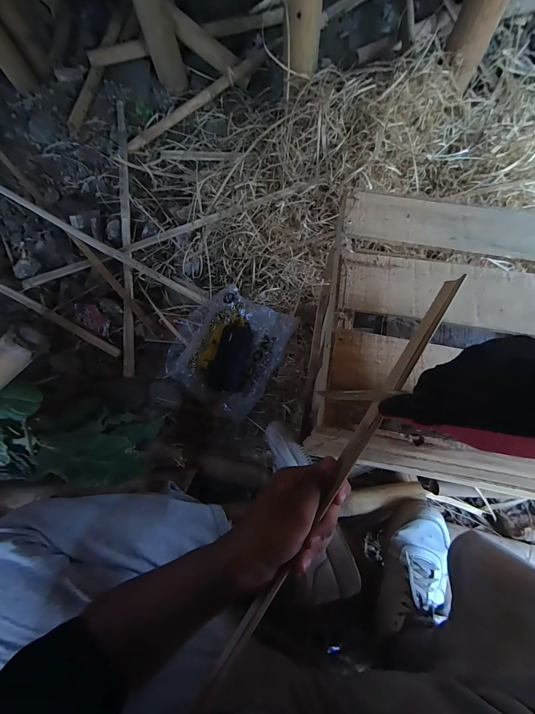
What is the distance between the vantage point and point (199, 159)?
2.980ft

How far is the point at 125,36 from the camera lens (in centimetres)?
102.1

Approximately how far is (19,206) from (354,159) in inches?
38.09

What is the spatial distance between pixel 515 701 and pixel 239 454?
50.3cm

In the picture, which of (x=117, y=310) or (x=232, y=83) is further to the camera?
(x=232, y=83)

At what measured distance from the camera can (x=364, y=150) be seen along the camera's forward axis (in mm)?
736

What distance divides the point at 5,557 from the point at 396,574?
568mm

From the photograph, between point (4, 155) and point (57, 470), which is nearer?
point (57, 470)

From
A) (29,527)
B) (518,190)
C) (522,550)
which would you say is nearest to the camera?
(29,527)

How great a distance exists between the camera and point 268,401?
70.5 cm

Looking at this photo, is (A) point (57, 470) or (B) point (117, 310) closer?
(A) point (57, 470)

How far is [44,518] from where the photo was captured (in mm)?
446

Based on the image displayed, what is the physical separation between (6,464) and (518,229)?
3.068 feet

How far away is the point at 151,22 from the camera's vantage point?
0.82 metres

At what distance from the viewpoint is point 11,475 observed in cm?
54.0

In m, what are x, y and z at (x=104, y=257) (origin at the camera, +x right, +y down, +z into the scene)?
(-0.458, -0.280, 0.811)

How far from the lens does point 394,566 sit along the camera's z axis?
0.48 metres

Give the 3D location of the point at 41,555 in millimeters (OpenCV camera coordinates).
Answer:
(-300, 263, 385)

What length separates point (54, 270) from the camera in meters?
0.81

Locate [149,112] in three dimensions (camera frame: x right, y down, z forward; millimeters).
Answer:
(-390, -808, 957)

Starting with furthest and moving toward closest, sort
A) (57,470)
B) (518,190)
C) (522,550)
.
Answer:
(518,190) → (522,550) → (57,470)

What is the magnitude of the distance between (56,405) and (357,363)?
65.6 centimetres

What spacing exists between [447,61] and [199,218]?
0.78m
